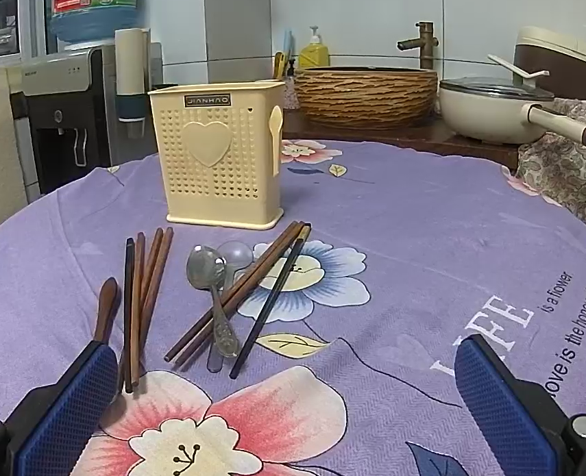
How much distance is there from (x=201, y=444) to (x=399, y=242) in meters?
0.281

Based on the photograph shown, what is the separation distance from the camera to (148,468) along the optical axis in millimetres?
183

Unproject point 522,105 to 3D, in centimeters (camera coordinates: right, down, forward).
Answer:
(47.5, -26.8, 74.4)

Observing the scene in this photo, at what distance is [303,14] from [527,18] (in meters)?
0.747

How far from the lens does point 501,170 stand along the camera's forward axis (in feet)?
1.921

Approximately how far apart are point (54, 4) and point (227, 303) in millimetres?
1060

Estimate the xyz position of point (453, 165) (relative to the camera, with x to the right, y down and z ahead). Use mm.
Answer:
(263, -117, 647)

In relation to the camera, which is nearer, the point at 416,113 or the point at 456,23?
the point at 416,113

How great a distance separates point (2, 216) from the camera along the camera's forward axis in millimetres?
1018

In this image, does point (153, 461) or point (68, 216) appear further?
point (68, 216)

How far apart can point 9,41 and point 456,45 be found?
1.400 meters

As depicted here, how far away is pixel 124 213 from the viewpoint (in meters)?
0.512

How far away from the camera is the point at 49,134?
103.3 cm

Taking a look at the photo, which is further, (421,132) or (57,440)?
(421,132)

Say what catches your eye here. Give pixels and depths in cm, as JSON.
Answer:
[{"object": "purple flowered cloth", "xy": [425, 279], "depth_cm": 33.9}, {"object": "woven basket", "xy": [367, 96], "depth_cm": 91.9}, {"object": "cream perforated utensil holder", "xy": [218, 164], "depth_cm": 44.2}, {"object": "white pan", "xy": [501, 116], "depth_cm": 77.7}, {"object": "wooden-handled spoon", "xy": [105, 307], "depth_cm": 30.8}]

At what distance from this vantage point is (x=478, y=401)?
9.7cm

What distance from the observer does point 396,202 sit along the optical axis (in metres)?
0.513

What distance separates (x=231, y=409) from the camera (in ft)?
0.734
